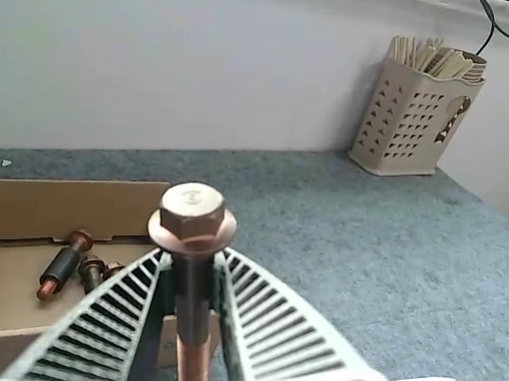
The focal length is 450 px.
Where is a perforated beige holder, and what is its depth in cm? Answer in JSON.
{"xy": [417, 110], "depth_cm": 62.9}
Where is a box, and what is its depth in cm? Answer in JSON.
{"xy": [26, 214], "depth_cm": 36.3}
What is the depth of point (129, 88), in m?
0.509
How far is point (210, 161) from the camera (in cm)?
57.8
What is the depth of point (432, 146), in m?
0.690
